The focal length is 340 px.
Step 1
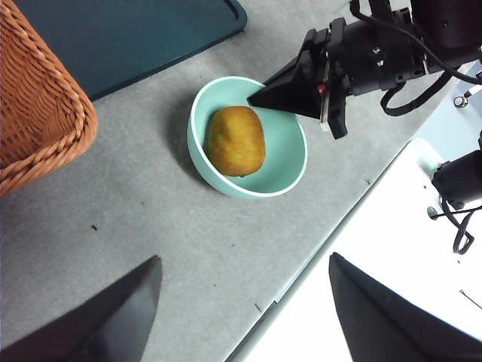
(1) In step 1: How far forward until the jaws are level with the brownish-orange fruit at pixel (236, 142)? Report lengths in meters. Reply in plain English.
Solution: 0.203 meters.
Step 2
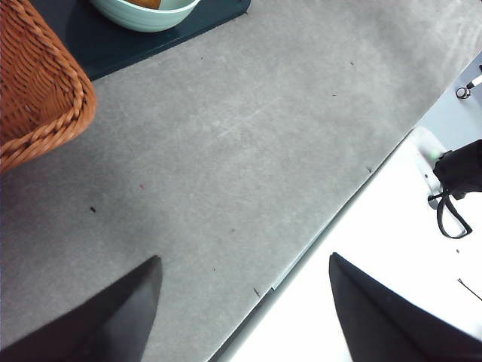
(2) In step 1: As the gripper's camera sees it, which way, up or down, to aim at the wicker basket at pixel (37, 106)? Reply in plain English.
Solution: Up, in the camera frame.
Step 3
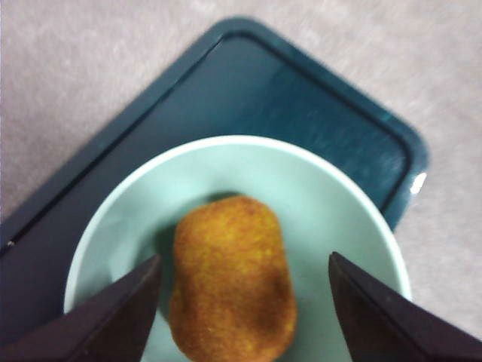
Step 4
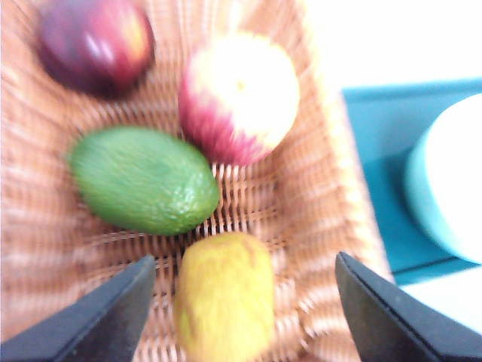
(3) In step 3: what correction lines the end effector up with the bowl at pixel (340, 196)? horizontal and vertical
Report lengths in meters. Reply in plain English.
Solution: It needs 0.040 meters to the right and 0.013 meters up.
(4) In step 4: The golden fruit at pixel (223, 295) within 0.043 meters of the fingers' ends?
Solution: No.
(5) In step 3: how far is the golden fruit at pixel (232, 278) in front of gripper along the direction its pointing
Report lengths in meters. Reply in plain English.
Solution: Around 0.009 meters to go.
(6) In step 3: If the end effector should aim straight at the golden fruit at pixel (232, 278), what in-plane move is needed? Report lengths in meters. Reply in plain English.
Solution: Go 0.007 meters to the left and 0.012 meters down.
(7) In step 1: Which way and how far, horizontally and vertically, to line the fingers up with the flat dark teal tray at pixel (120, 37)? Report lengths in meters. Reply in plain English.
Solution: 0.130 meters to the left and 0.086 meters up in the end effector's frame.
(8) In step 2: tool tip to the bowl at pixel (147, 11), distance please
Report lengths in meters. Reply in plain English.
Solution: 0.272 meters away.
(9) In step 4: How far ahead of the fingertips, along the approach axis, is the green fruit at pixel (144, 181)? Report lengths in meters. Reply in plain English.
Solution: About 0.062 meters along the axis.
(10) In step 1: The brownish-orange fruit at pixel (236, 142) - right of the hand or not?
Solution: No.
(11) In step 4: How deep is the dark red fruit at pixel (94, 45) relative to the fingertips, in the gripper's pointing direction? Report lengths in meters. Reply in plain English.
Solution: Roughly 0.097 meters.
